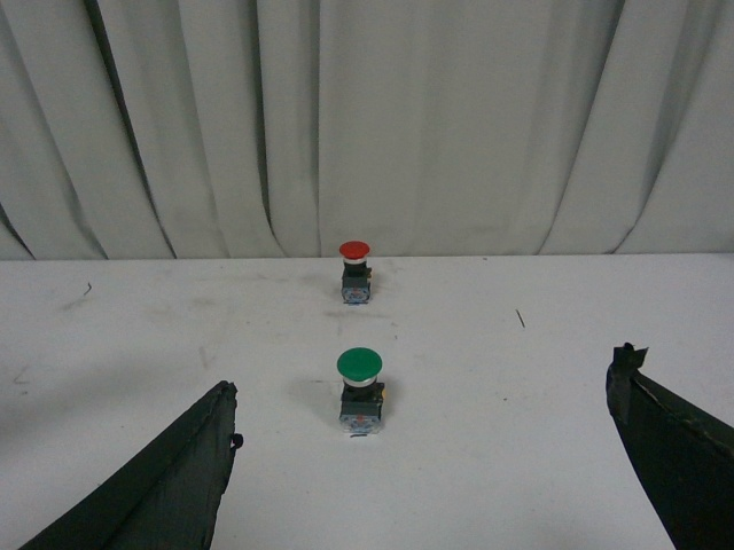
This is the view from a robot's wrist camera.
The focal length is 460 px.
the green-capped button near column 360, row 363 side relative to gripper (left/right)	Left.
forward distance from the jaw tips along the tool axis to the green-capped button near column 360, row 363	9 inches.
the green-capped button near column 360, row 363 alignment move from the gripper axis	1 inch to the left, then 7 inches down.
